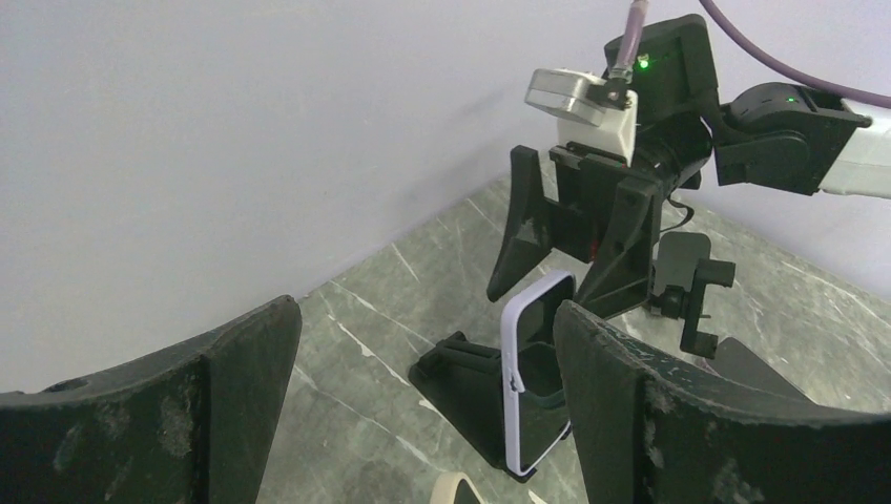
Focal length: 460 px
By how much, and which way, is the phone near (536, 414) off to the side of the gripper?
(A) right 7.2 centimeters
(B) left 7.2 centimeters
A
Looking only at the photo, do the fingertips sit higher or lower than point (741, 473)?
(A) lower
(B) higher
B
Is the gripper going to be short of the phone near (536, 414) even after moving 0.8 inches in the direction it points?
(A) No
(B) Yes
B
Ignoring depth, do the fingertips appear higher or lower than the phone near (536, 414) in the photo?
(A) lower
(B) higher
B
